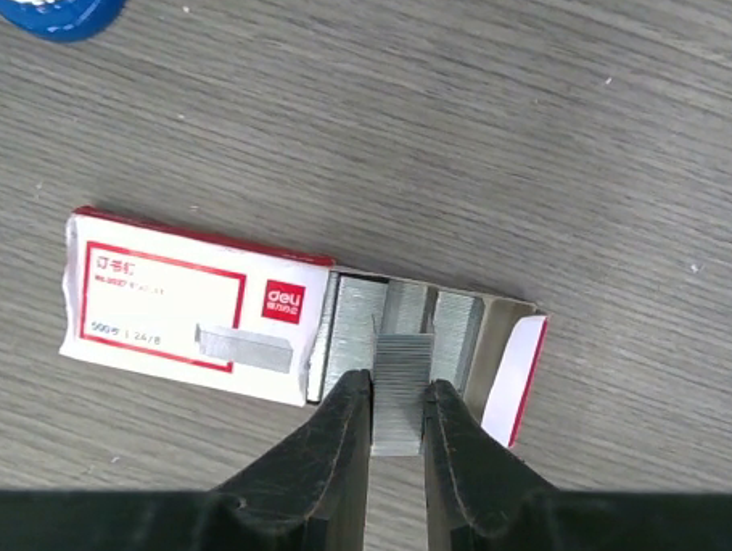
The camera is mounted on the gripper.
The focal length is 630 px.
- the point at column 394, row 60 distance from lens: 16.0 centimetres
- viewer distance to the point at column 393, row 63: 16.0 centimetres
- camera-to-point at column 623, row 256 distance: 16.2 centimetres
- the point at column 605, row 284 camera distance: 16.3 centimetres
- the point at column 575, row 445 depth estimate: 17.2 centimetres
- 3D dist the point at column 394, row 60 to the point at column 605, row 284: 7.9 centimetres
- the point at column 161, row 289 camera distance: 16.5 centimetres
